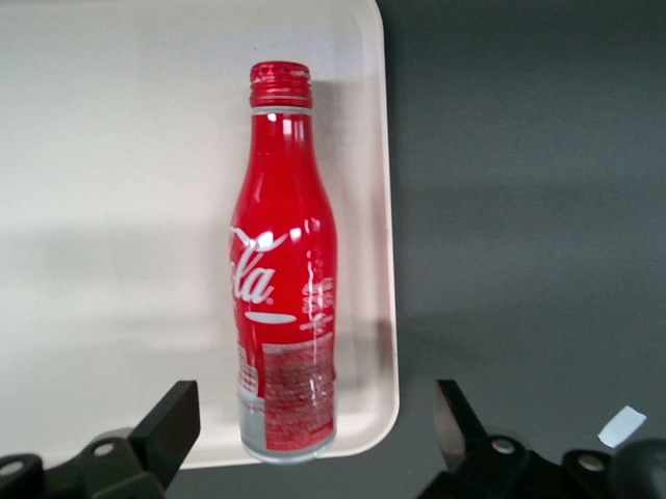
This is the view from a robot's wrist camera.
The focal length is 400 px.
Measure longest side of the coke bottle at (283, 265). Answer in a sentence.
The object referred to as the coke bottle at (283, 265) is roughly 18.0 cm long.
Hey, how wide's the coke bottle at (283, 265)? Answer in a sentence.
The real width of the coke bottle at (283, 265) is roughly 4.8 cm.
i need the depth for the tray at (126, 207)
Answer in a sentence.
The distance between the lens and the tray at (126, 207) is 21.8 cm.
